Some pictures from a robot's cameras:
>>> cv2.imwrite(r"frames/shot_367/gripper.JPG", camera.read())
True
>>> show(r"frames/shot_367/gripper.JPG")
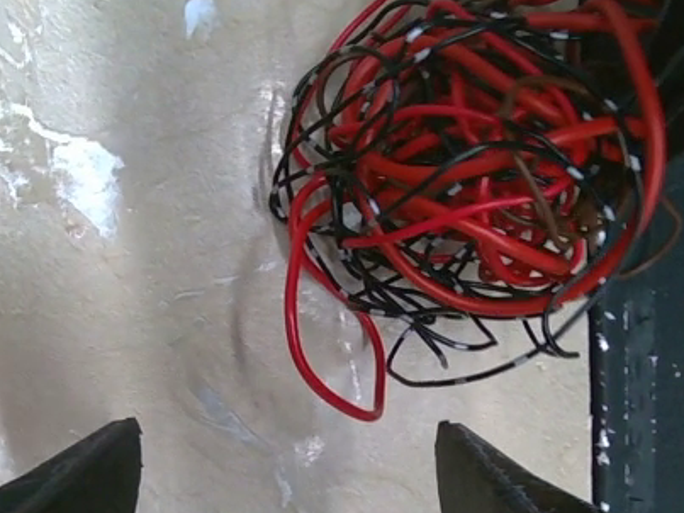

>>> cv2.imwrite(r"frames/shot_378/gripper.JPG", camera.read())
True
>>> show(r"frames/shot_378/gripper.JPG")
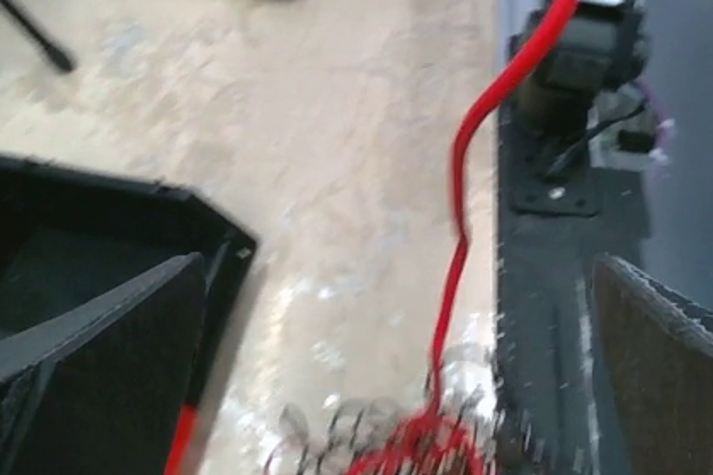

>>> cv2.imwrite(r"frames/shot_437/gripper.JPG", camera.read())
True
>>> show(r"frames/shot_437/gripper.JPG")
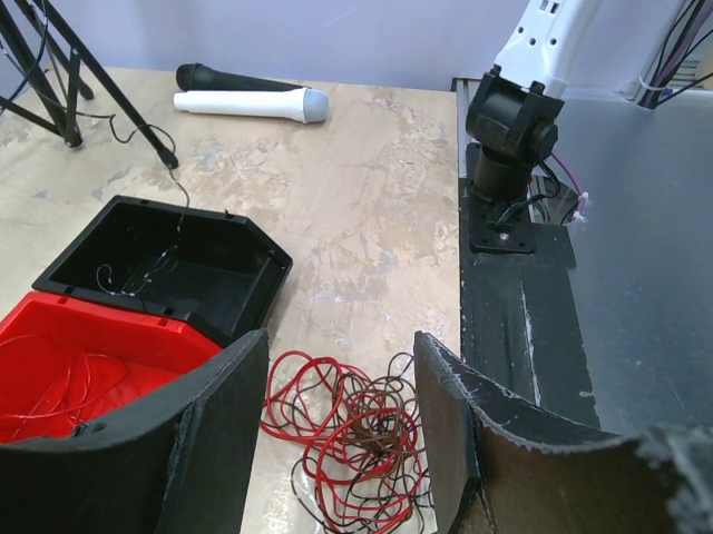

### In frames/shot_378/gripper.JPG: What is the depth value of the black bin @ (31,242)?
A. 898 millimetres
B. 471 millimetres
B. 471 millimetres

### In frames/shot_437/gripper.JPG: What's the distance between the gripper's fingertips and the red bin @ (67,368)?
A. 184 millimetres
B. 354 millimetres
B. 354 millimetres

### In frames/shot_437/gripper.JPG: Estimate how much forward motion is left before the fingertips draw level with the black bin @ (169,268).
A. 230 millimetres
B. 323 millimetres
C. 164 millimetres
A. 230 millimetres

